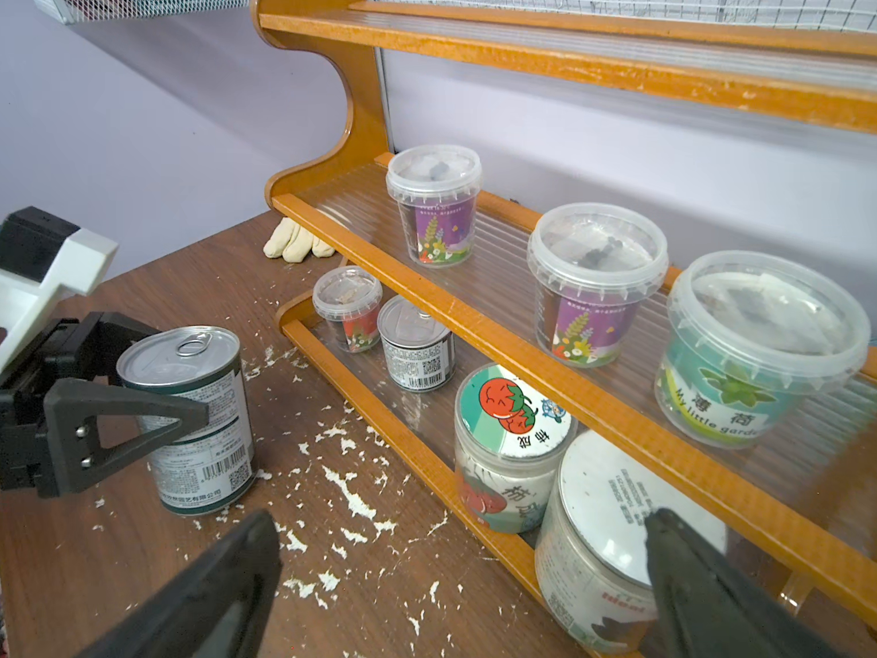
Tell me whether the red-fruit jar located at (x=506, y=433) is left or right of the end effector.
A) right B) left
A
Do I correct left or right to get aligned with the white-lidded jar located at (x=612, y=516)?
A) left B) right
B
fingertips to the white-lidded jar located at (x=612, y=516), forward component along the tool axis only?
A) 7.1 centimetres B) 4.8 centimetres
A
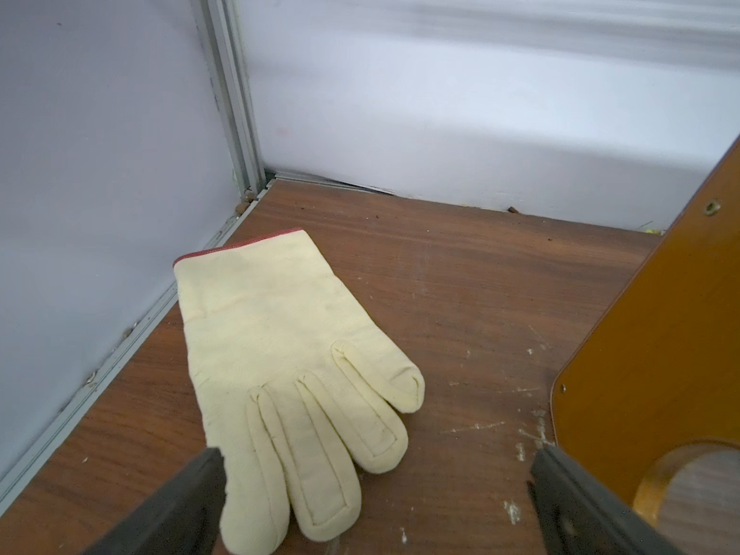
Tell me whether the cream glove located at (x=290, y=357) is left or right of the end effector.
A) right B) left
B
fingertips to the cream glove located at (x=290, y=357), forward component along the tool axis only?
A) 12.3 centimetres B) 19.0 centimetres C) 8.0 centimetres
A
